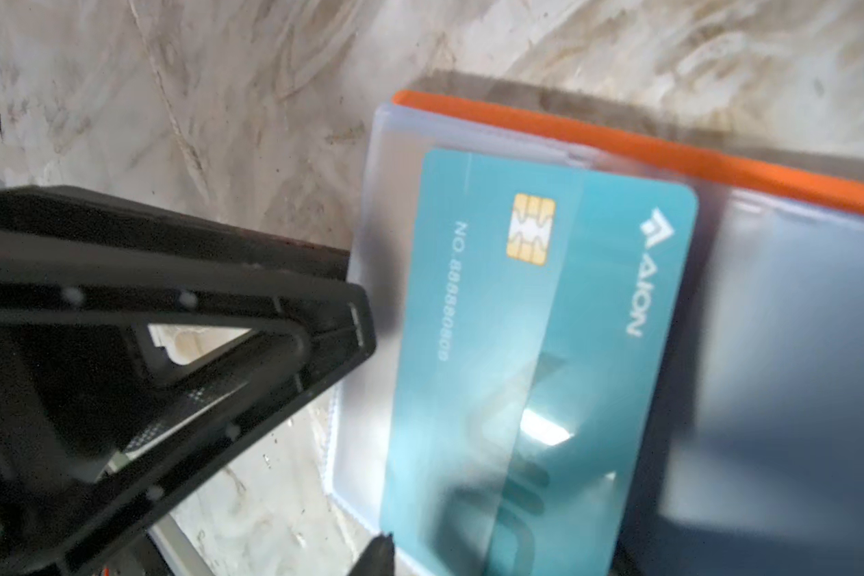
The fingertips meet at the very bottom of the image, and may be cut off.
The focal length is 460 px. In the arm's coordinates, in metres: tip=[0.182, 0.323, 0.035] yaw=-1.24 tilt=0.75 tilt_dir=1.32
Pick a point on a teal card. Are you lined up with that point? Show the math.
Teal card: pixel (546, 251)
Going straight down, the gripper lands at: (498, 553)
Gap right in the image ~ 0.012 m
Gap up in the image ~ 0.058 m
Image right, in the arm's axes = (cos(yaw), sin(yaw)) = (cos(-1.24), sin(-1.24)) = (0.325, -0.946)
Image up, in the arm's axes = (-sin(yaw), cos(yaw)) = (0.946, 0.325)
Move = gap right * image right + gap up * image up = 0.012 * (0.325, -0.946) + 0.058 * (0.946, 0.325) = (0.059, 0.007) m
Target = tip + move = (0.182, 0.323) + (0.059, 0.007) = (0.241, 0.330) m
Distance to move = sqrt(0.059**2 + 0.007**2) = 0.059 m
Lined up (within 0.02 m)? 0.059 >= 0.02, so no
